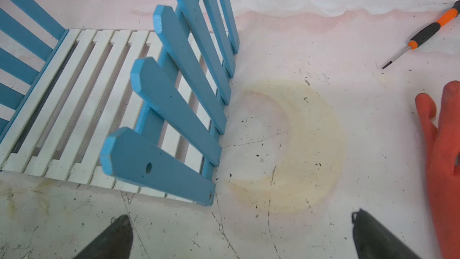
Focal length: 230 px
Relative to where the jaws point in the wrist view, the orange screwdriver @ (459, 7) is 5.4 cm up.
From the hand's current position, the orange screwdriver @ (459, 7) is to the right.
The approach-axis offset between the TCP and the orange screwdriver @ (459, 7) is 24.8 cm.
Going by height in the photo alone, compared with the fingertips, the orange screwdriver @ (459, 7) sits higher.
